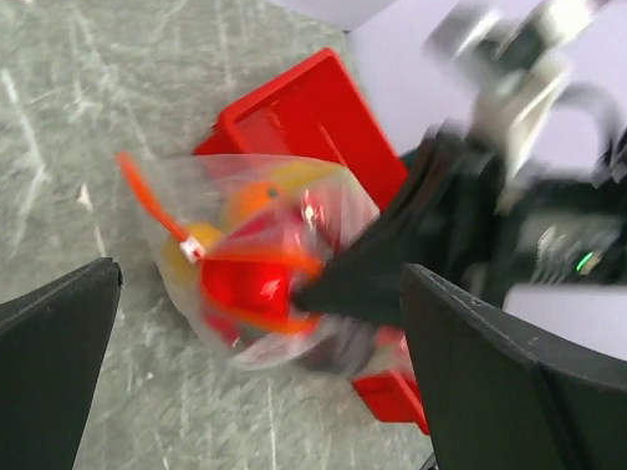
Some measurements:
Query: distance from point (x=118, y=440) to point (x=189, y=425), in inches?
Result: 2.6 in
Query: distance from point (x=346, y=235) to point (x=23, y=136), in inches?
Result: 11.0 in
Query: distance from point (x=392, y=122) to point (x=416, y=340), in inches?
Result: 32.7 in
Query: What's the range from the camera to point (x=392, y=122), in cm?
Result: 92.4 cm
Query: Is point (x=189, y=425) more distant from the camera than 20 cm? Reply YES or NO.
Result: YES
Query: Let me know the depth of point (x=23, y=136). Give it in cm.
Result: 37.8 cm
